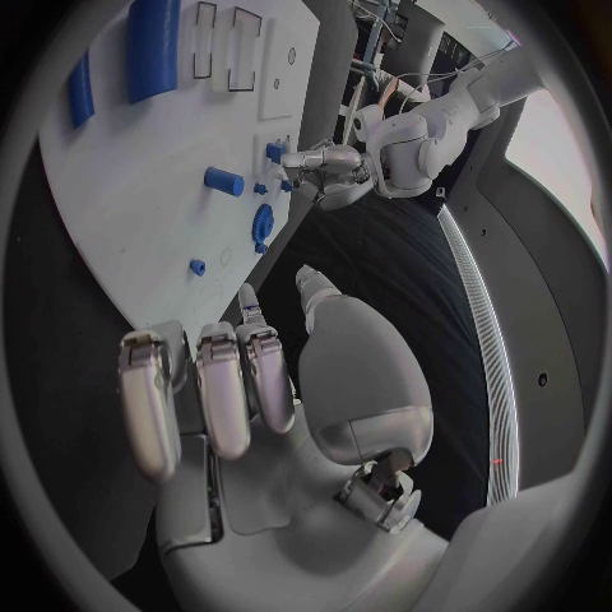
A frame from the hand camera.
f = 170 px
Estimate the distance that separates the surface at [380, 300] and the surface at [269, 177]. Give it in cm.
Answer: Somewhere around 87.8 cm.
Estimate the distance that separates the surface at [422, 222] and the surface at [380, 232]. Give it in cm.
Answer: Somewhere around 111.6 cm.
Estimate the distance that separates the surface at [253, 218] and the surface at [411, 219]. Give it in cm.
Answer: Somewhere around 217.4 cm.
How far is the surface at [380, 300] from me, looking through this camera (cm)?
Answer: Looks like 95.2 cm.
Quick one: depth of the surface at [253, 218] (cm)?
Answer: The camera is 26.8 cm from the surface at [253, 218].
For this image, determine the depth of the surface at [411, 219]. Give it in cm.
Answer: That's 174.1 cm.
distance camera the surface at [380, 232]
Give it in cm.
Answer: 134.9 cm or so.
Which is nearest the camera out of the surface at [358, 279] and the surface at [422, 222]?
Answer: Closer: the surface at [358, 279]
